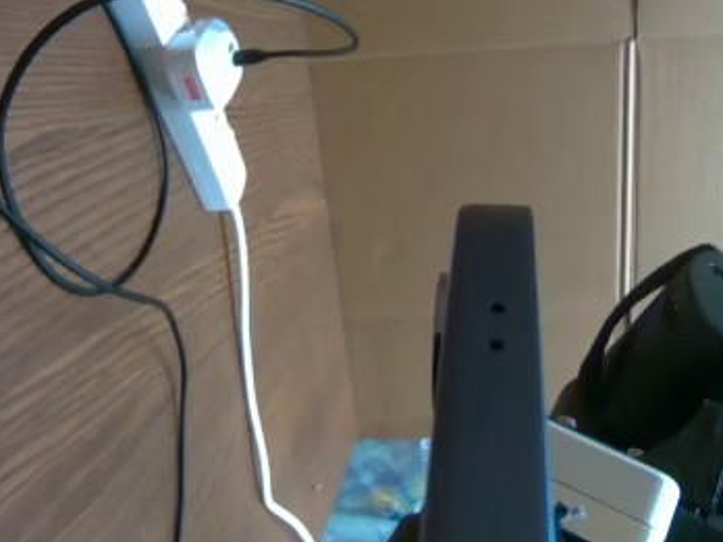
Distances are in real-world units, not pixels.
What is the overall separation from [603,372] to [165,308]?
1.146ft

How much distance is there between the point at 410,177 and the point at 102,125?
580 mm

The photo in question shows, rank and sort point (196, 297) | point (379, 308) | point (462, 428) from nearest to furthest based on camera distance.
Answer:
point (462, 428) → point (196, 297) → point (379, 308)

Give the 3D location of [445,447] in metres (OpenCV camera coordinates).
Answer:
(0.010, 0.021, 0.078)

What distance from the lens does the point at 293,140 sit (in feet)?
2.857

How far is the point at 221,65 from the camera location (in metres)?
0.515

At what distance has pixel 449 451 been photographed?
0.252 ft

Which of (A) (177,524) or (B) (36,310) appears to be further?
(A) (177,524)

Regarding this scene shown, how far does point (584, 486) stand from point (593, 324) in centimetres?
91.3

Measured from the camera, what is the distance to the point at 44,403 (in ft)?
1.253

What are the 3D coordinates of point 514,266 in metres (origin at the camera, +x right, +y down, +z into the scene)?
(0.024, -0.001, 0.103)

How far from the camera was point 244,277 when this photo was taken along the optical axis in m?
0.659

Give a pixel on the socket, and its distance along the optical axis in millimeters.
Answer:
(202, 88), 501 millimeters

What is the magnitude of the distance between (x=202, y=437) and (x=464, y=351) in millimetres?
506

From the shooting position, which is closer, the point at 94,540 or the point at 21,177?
the point at 21,177

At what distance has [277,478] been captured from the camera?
0.718 m

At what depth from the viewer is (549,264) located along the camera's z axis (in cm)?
99.2

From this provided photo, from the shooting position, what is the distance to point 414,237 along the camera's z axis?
3.320 feet
